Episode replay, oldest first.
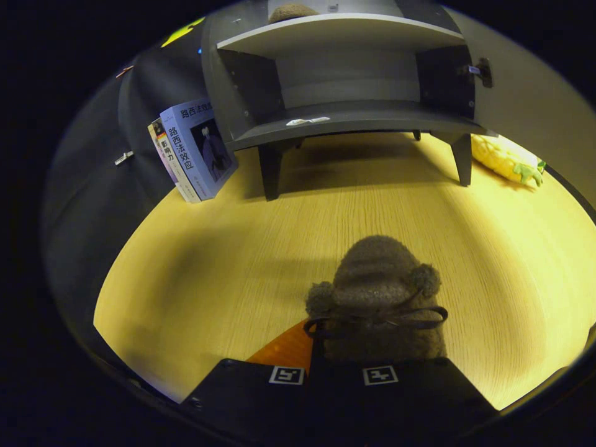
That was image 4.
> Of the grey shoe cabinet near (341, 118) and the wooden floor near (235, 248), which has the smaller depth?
the grey shoe cabinet
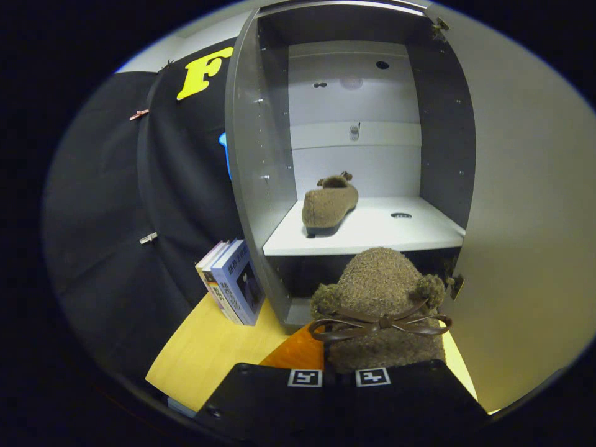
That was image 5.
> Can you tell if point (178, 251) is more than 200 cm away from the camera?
no
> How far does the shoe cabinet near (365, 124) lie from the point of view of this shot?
approximately 42.9 cm
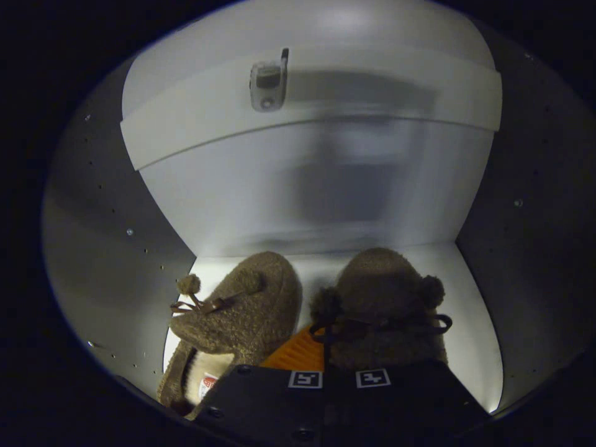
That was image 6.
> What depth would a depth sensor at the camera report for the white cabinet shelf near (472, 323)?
approximately 10.6 cm
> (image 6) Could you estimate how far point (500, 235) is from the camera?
approximately 9.6 cm
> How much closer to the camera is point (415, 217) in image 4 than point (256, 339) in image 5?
24.1 cm
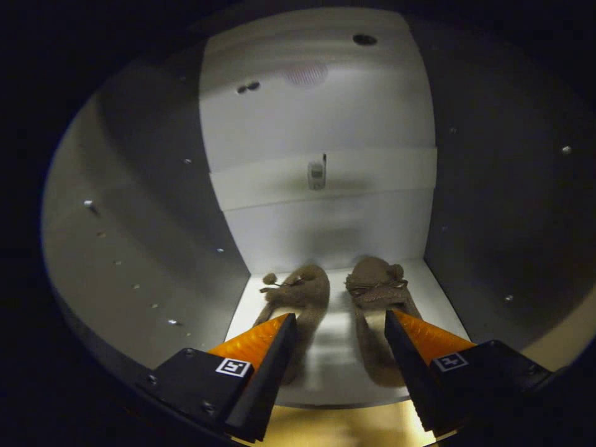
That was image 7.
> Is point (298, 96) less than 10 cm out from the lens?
no
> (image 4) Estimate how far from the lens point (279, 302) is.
approximately 18.4 cm
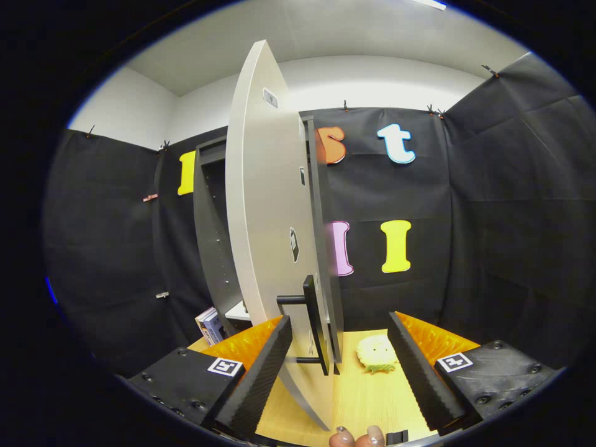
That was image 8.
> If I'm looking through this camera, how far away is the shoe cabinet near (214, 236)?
approximately 62.5 cm
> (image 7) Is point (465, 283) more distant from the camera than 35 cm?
no
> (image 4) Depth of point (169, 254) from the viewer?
approximately 30.2 cm
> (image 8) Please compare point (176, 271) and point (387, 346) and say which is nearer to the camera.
point (387, 346)
